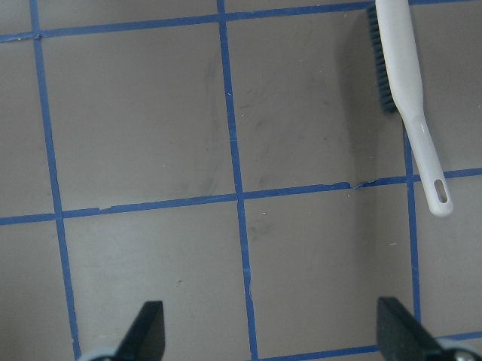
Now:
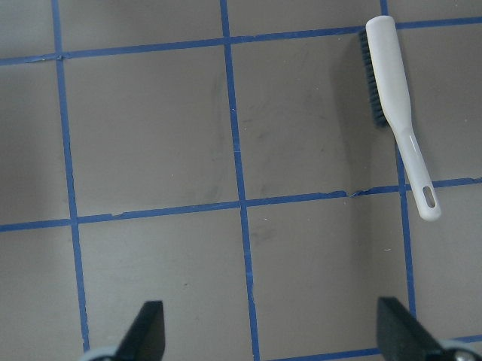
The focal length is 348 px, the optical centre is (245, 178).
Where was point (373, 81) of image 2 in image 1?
[382, 63]
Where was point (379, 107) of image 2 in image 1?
[387, 92]
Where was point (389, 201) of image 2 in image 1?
[395, 193]
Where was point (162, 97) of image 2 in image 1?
[151, 80]
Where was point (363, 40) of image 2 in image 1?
[371, 18]
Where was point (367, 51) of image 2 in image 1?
[375, 30]
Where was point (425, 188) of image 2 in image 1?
[436, 181]
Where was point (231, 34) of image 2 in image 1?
[226, 10]
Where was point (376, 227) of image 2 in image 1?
[382, 220]
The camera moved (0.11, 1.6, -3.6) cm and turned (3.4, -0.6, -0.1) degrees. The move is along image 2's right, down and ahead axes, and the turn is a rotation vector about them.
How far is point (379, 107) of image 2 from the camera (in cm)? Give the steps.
In image 1: (387, 92)
Lens distortion: small
Without the rotation = (387, 92) rotated by (-3.4, 0.6, 0.1) degrees = (390, 114)
Shift in x = 390 - 379 = 11 px
Pixels from centre = 390 - 245 = 145 px
Depth = (focal length * move right - pixels from centre * move ahead) / shift = (348 * 0.11 - 145 * (-3.6)) / 11 = (38.28 - (-522)) / 11 = 560.28 / 11 = 50.9 cm
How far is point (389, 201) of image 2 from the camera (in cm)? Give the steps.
In image 1: (395, 193)
Lens distortion: small
Without the rotation = (395, 193) rotated by (-3.4, 0.6, 0.1) degrees = (400, 214)
Shift in y = 214 - 201 = 13 px
Pixels from centre = 214 - 178 = 36 px
Depth = (focal length * move down - pixels from centre * move ahead) / shift = (348 * 1.6 - 36 * (-3.6)) / 13 = (556.8 - (-129.6)) / 13 = 686.4 / 13 = 52.8 cm
